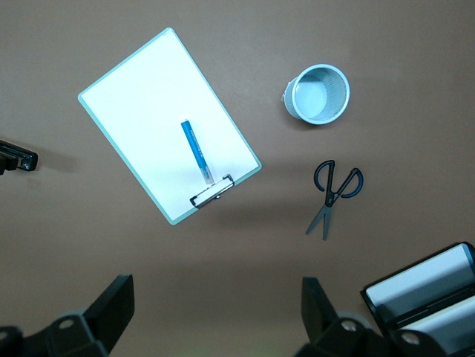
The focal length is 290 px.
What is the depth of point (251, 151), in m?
0.56
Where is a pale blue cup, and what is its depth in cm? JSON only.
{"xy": [315, 98], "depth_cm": 52.9}
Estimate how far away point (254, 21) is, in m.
0.51
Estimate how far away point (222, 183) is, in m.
0.57
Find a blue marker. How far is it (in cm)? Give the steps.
Location: (187, 126)
Endpoints: (184, 121), (210, 183)
Apparent span = √((210 - 184)² + (183 - 121)²) = 67 px
Real span ≈ 12.9 cm
Depth = focal length × real span / apparent span = 290 × 12.9 / 67 = 55.8 cm
